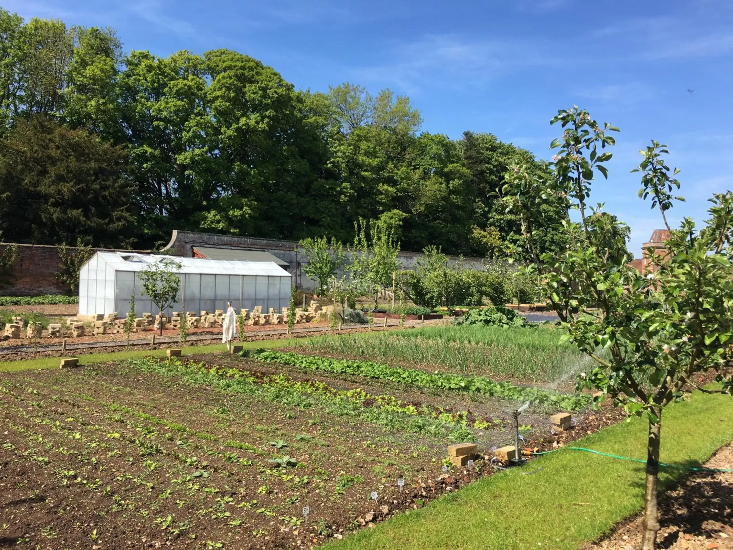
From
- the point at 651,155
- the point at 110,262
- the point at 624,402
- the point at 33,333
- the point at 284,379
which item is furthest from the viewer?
the point at 110,262

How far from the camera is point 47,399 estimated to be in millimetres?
8609

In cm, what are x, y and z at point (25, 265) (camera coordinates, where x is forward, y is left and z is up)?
(2627, 1704, 48)

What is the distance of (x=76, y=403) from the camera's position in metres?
8.34

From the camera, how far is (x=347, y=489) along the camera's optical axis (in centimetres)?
519

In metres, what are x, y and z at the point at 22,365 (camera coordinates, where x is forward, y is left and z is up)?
(12.37, 8.09, -2.13)

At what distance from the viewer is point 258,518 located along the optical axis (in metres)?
4.55

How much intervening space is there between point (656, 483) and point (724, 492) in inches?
74.8

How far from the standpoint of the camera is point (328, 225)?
1634 inches

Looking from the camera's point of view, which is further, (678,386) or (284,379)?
(284,379)

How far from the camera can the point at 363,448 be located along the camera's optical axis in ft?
21.1

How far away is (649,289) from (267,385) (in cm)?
765

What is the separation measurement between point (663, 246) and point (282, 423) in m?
5.45

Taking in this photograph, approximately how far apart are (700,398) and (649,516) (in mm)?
6329

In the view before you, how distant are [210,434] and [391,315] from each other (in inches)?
783

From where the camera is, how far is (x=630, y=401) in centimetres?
368

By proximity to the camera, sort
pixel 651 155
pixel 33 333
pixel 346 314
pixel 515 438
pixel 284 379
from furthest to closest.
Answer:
pixel 346 314 → pixel 33 333 → pixel 284 379 → pixel 515 438 → pixel 651 155

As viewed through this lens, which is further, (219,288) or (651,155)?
(219,288)

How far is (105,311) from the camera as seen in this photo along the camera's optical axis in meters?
20.3

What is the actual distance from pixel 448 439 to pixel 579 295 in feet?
11.7

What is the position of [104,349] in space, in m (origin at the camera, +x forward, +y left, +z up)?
(14.98, 7.45, -2.11)

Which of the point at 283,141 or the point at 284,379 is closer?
the point at 284,379

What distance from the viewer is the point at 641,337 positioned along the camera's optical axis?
385cm
